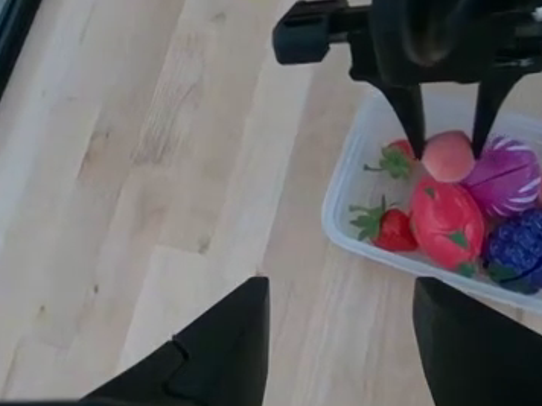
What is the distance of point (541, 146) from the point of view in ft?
1.068

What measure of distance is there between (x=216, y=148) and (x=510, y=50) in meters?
0.250

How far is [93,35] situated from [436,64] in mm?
390

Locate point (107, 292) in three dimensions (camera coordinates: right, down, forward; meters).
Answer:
(-0.133, 0.074, 0.410)

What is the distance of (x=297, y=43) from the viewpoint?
26.5 cm

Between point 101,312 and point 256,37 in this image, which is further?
point 256,37

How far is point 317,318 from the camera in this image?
1.193 feet

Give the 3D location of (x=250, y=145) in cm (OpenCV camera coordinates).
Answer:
(-1.6, -4.8, 41.7)

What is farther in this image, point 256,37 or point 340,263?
point 256,37

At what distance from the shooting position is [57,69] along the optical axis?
0.487 metres

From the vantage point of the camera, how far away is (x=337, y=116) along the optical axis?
40.6 cm

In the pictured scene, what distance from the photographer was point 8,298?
1.412ft

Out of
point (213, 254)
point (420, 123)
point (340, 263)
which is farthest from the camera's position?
point (213, 254)

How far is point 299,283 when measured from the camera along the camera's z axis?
37.4 cm

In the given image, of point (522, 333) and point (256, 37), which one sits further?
point (256, 37)

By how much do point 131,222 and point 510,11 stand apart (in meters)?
0.332

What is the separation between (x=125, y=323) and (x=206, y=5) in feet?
0.967

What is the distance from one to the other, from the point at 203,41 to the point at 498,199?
0.960 ft

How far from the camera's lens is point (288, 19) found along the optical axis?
270mm

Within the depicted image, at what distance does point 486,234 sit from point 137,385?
12.01 inches

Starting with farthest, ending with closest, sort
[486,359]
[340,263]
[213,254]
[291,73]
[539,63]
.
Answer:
[291,73], [213,254], [340,263], [539,63], [486,359]

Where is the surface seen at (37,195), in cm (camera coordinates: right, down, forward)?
(-20.8, -0.6, 45.2)

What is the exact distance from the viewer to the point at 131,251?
1.362 feet
